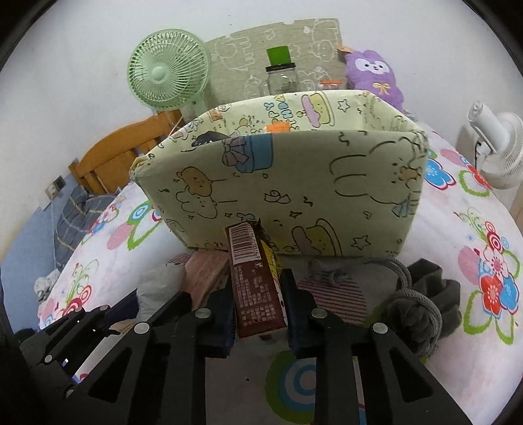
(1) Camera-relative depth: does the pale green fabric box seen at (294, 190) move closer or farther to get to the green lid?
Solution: farther
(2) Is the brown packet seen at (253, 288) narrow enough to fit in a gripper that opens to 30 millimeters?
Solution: yes
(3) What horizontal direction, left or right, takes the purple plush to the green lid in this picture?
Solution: left
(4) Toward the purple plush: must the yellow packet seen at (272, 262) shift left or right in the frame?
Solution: right
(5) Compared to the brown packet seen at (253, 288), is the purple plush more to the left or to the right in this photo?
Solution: right
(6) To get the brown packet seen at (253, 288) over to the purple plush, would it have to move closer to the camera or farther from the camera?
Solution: farther
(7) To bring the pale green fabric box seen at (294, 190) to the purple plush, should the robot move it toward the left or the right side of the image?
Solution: right
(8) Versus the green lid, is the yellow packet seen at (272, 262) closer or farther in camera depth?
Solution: closer
